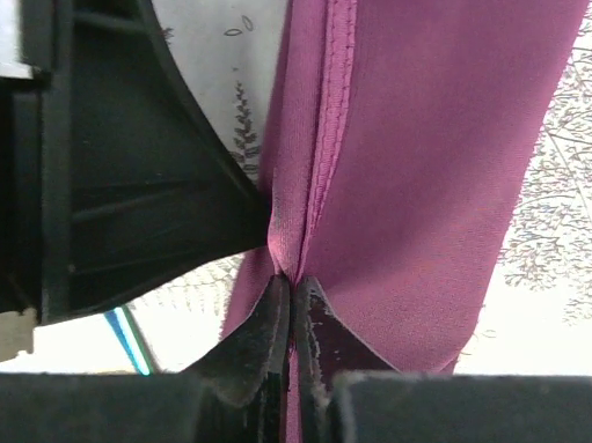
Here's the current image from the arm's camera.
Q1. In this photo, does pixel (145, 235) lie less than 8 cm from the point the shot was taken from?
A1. no

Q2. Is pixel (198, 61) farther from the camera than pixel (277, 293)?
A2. yes

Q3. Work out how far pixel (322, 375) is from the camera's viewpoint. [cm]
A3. 7.6 cm

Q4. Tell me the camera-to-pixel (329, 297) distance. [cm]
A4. 15.1 cm

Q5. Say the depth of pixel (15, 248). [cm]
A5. 9.1 cm

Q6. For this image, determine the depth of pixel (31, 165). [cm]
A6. 8.7 cm

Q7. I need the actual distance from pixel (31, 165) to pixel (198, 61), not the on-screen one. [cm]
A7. 8.7 cm

